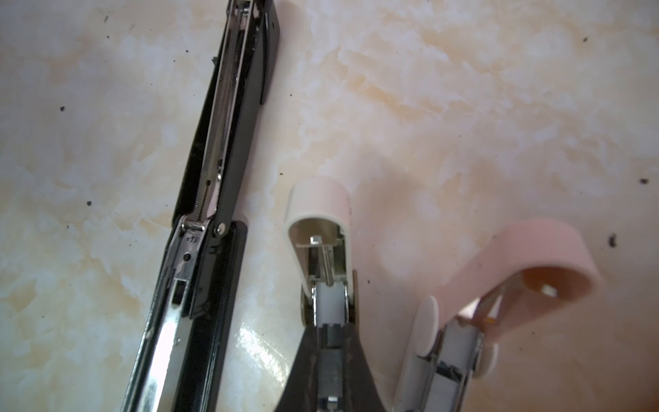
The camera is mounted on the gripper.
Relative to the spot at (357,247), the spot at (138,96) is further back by 3.4 centimetres.
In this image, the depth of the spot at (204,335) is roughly 12.0 centimetres.
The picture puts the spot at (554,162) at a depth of 13.0 centimetres.
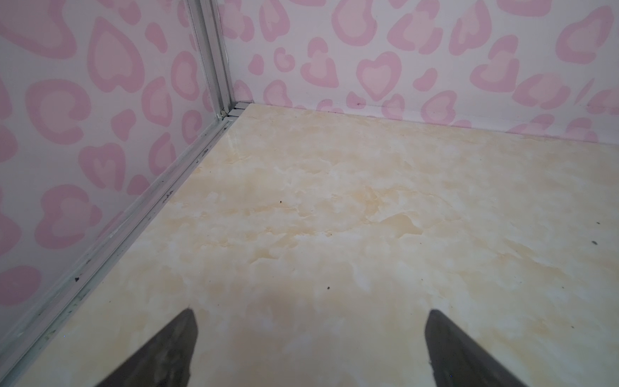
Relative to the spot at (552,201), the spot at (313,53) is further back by 12.1 centimetres.
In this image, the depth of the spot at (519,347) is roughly 18.0 centimetres.
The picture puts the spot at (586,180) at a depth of 30.8 centimetres.
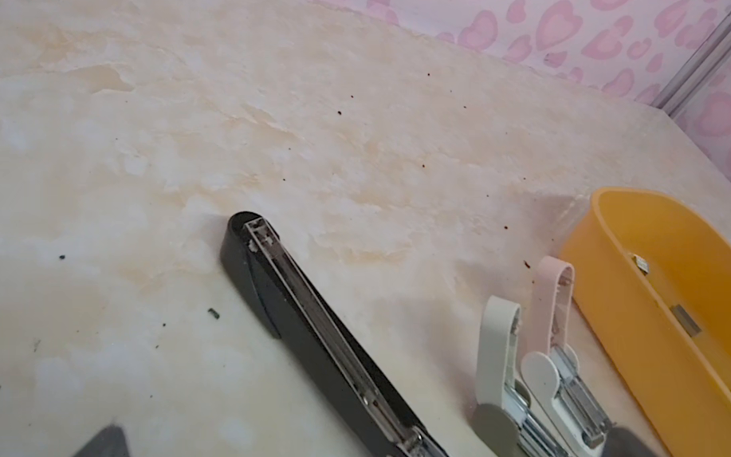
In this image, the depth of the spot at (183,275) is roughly 30.0 centimetres.
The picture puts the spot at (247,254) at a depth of 29.6 centimetres.
